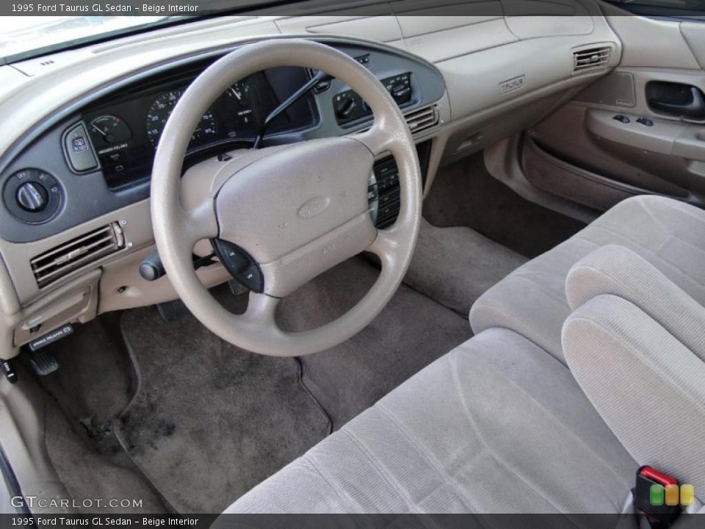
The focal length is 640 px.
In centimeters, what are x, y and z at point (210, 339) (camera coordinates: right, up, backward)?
(-44, -23, -199)

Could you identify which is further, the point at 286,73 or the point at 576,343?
the point at 286,73

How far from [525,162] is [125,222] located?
191 centimetres

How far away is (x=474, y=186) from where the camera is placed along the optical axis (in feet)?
8.73

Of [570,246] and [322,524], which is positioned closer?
[322,524]

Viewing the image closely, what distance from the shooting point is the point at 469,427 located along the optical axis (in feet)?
3.80

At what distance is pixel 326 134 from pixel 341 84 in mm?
140

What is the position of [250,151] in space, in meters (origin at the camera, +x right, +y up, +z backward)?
(-0.21, 0.23, -1.29)

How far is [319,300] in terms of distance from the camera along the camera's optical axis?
216 centimetres

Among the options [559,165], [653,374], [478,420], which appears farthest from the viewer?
[559,165]

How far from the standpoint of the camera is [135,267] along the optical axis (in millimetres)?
1397

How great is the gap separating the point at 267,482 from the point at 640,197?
1228 mm

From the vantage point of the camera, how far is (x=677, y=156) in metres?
2.19

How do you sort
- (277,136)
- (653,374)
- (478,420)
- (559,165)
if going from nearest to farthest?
(653,374), (478,420), (277,136), (559,165)

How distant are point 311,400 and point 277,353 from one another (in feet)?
2.65

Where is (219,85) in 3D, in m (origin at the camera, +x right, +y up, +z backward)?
(-0.22, 0.29, -1.04)

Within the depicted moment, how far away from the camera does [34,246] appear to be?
45.0 inches

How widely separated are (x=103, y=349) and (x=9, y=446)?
449 mm

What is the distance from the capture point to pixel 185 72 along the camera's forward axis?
1356mm

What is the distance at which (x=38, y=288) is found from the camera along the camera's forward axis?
3.86 feet

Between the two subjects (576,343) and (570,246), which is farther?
(570,246)

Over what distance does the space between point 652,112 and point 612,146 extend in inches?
7.5

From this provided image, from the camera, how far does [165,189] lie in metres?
1.02
